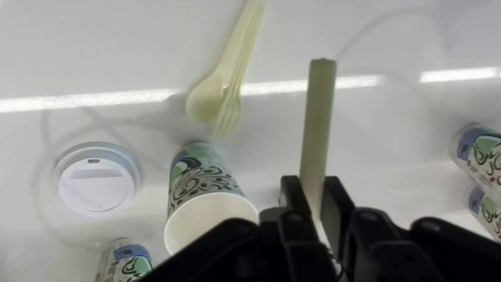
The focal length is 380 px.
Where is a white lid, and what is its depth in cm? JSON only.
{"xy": [96, 171], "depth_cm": 38.9}
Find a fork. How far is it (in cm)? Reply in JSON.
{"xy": [227, 120], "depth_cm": 40.9}
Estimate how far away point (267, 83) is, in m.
0.400
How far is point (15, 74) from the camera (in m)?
0.339
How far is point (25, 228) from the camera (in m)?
0.423
